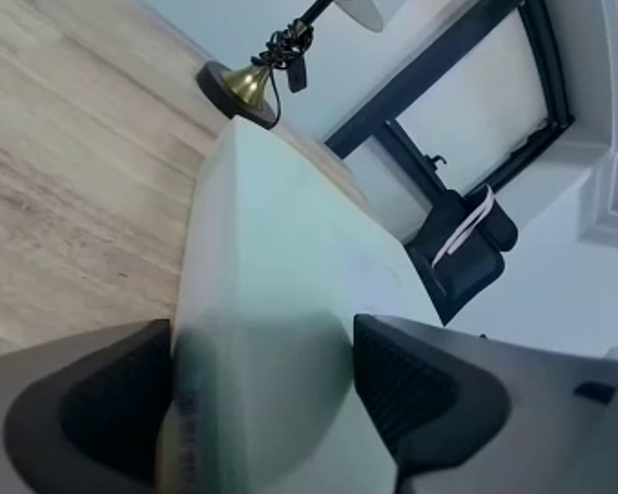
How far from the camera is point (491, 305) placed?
5.878 ft

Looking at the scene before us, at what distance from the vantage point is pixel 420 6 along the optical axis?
2.202 feet

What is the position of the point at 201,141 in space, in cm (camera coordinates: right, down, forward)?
(-9.5, -9.3, 21.9)

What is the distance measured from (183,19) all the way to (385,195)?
42.34 inches

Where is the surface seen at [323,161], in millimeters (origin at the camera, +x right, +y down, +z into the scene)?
(31, -164, 517)

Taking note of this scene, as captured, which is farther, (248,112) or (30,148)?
(248,112)

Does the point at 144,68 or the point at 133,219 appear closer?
the point at 133,219

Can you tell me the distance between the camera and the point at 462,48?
0.74 metres

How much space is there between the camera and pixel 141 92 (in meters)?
0.18

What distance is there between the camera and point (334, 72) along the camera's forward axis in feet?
2.59

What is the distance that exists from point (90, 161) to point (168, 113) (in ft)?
0.36

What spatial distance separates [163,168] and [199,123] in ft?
0.32

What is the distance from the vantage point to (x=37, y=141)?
0.09m

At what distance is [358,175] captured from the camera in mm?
1133

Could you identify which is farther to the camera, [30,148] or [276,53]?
[276,53]

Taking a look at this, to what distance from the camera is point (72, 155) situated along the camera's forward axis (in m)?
0.11

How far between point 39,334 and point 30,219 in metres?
0.05

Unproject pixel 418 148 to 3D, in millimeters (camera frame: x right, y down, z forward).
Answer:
(472, -399, 1094)

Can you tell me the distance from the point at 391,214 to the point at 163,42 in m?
1.26

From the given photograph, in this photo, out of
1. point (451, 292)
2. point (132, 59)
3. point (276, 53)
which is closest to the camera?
point (132, 59)

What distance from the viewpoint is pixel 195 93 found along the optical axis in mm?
258

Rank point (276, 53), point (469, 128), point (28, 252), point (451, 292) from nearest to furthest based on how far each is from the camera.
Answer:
1. point (28, 252)
2. point (276, 53)
3. point (469, 128)
4. point (451, 292)

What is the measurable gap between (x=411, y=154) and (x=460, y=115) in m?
0.27
